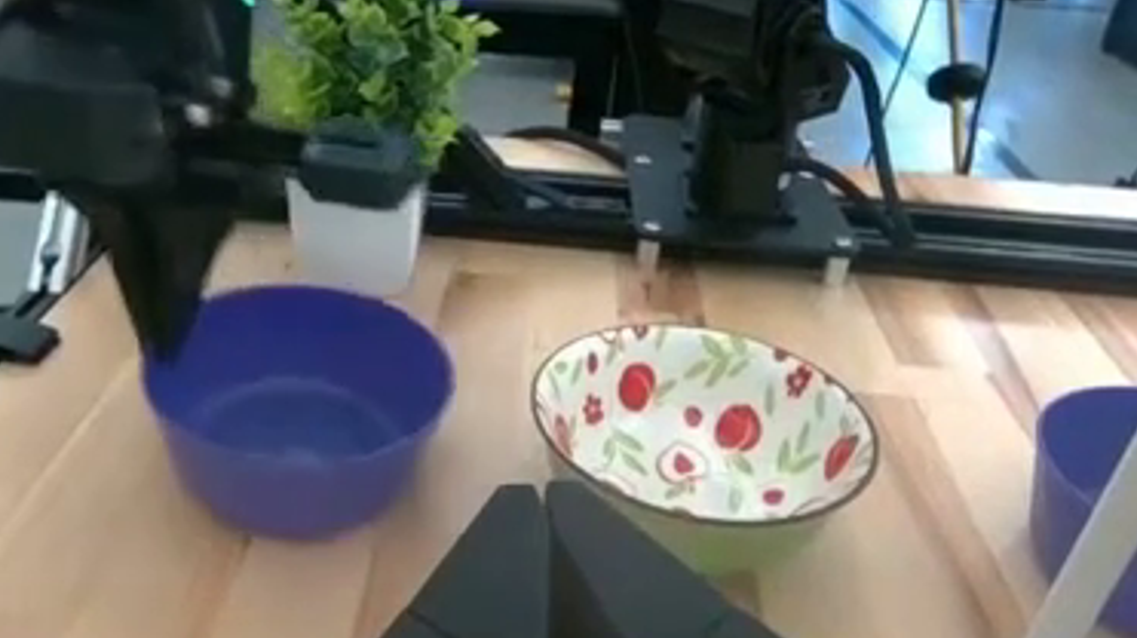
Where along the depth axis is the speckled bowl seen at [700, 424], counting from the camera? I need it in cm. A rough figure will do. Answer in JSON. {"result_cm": 40}
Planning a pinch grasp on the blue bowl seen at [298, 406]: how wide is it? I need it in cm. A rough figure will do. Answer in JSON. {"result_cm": 12}
